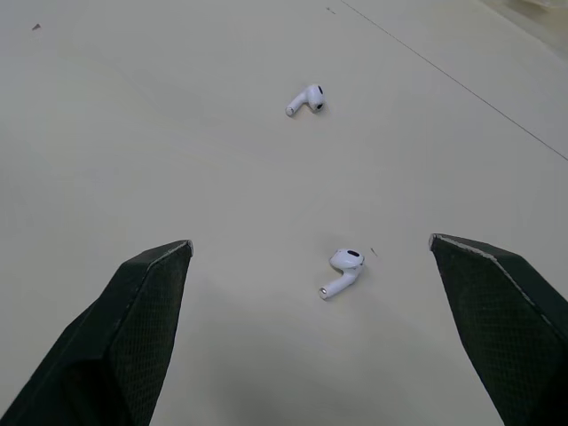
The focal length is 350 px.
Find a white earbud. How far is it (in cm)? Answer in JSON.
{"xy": [312, 95], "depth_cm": 23.4}
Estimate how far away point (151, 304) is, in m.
0.07
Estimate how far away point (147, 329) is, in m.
0.07
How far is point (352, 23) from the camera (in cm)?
30.5
